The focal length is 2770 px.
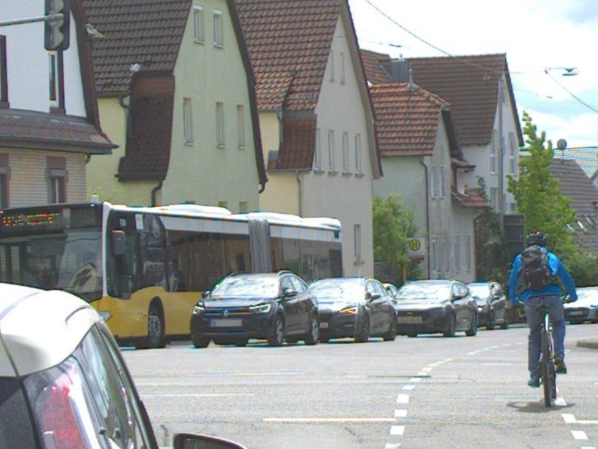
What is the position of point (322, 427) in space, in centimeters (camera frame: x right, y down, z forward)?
(22, 182, 2501)

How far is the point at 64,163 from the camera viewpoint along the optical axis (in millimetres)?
66396

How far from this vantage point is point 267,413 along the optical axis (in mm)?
26549

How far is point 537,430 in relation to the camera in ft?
83.5

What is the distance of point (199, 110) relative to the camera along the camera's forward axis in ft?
250

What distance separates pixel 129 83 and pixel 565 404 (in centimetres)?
4815

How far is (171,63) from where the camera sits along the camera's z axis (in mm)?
75796

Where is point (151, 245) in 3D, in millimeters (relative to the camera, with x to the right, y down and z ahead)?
(-2891, 408, 54005)

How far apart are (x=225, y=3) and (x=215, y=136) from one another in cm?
390

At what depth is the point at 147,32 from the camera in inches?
3024

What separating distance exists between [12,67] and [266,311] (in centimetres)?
1218

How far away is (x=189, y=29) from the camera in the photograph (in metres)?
76.6

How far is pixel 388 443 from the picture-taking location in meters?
23.3

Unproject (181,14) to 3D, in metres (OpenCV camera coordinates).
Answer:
(-3.29, -5.80, 77.09)

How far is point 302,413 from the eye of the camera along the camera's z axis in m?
26.7
